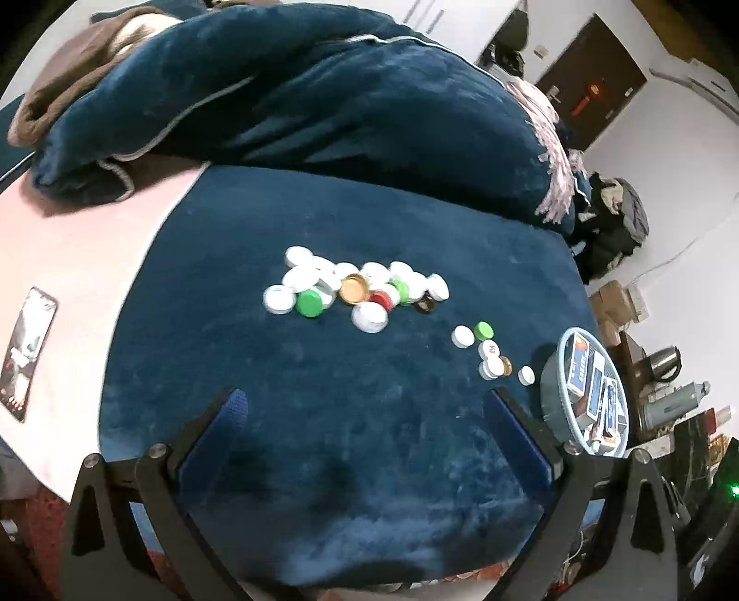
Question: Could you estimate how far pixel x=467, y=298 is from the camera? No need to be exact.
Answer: 0.44 meters

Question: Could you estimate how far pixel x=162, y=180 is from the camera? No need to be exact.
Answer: 0.33 meters

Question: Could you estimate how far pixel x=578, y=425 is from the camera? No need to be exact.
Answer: 0.29 meters

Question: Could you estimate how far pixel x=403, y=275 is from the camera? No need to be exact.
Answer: 0.38 meters

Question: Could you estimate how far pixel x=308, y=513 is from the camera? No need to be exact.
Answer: 0.20 meters

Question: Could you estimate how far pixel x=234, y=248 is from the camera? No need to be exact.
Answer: 0.33 meters

